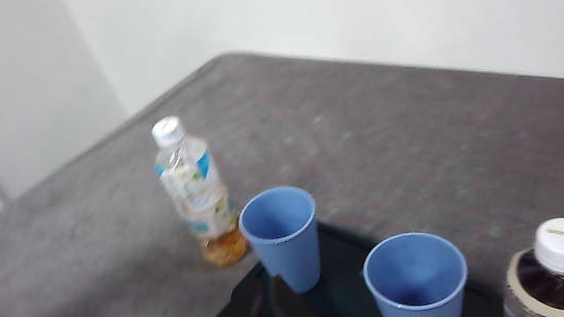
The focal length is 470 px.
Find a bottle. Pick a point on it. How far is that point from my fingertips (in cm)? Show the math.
Where the fingertips would meet: at (267, 292), depth: about 12.3 cm
Bottle: at (186, 170), depth: about 49.6 cm
Ahead = object depth - fingertip depth = 49.6 - 12.3 = 37.3 cm
Right of the fingertips: about -8.2 cm
Down from the fingertips: about -4.0 cm
Distance = sqrt(ahead^2 + right^2 + down^2) = sqrt(37.3^2 + (-8.2)^2 + (-4.0)^2) = 38.4 cm
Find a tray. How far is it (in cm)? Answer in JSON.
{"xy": [341, 300], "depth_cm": 51.3}
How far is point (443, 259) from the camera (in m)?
0.415
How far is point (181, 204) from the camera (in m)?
0.527
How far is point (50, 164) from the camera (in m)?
1.436
